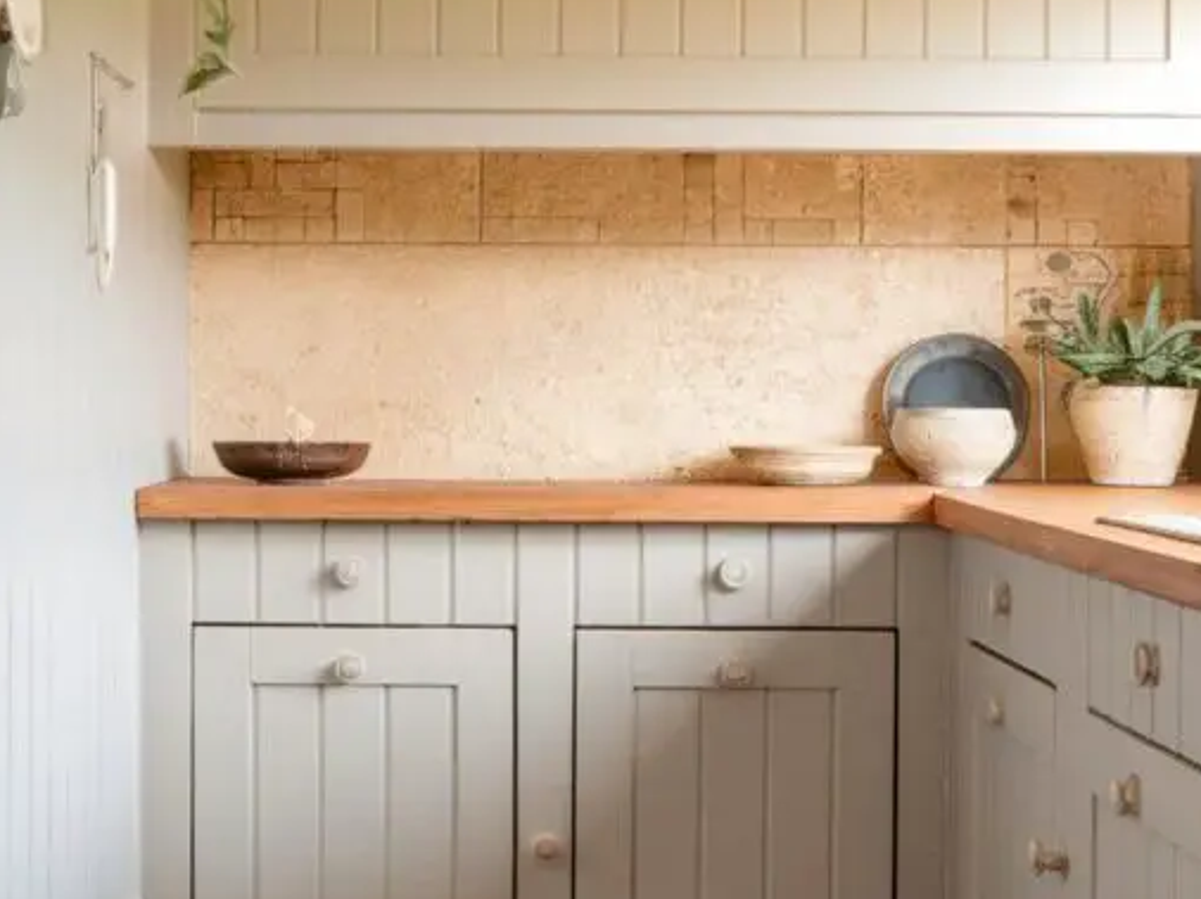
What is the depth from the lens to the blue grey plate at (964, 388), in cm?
409.8
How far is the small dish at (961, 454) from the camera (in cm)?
388.1
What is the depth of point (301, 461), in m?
3.752
